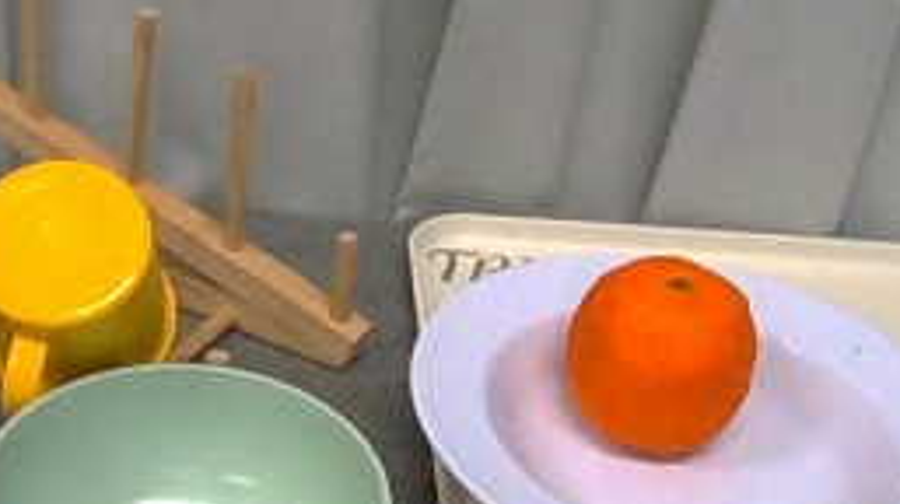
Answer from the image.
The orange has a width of 7.1 cm.
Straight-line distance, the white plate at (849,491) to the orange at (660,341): 11.1 cm.
